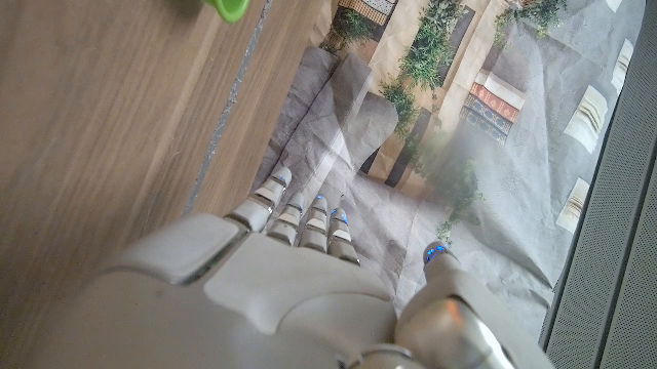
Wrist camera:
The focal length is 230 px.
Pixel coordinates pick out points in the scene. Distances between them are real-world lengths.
The distance separating the spot at [312, 91] and the spot at [282, 52] is roughly 6.4 inches.
Measured point to point, the spot at [296, 60] and the spot at [572, 127] are 28.0 inches apart.
Of the spot at [282, 52] and the spot at [296, 60], the shallower in depth is the spot at [282, 52].
The spot at [391, 260] lies at roughly 21.5 inches from the camera.
The spot at [572, 127] appears at a camera distance of 23.3 inches.
Relative to the camera, the spot at [312, 91] sits at a depth of 21.4 inches.
Taking depth into account, the spot at [391, 260] and the spot at [118, 200] are 19.8 inches apart.
